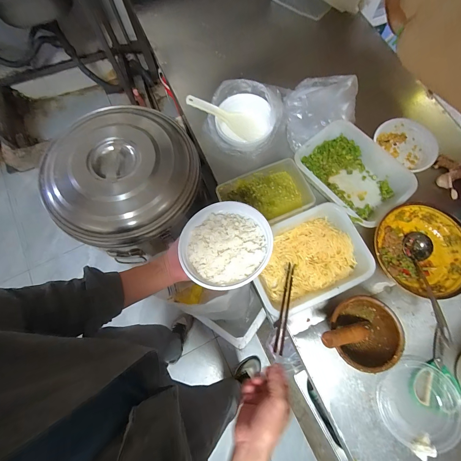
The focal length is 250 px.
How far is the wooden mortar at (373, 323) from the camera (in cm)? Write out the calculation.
Edges: (334, 308), (399, 360)
True size ≈ 18.8 cm
Size in pixels = √((399 - 334)² + (360 - 308)²) = 83 px
Distance = focal length × true size / size in pixels = 250 × 18.8 / 83 = 56.6 cm
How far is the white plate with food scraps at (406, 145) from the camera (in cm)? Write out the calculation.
Edges: (383, 122), (433, 164)
True size ≈ 18.8 cm
Size in pixels = √((433 - 383)² + (164 - 122)²) = 65 px
Distance = focal length × true size / size in pixels = 250 × 18.8 / 65 = 72.3 cm
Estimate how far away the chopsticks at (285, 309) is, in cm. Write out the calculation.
Edges: (290, 262), (276, 356)
True size ≈ 22.0 cm
Size in pixels = √((290 - 276)² + (356 - 262)²) = 95 px
Distance = focal length × true size / size in pixels = 250 × 22.0 / 95 = 57.9 cm
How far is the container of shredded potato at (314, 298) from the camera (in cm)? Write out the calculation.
Edges: (253, 284), (359, 233)
True size ≈ 29.0 cm
Size in pixels = √((359 - 253)² + (284 - 233)²) = 118 px
Distance = focal length × true size / size in pixels = 250 × 29.0 / 118 = 61.4 cm
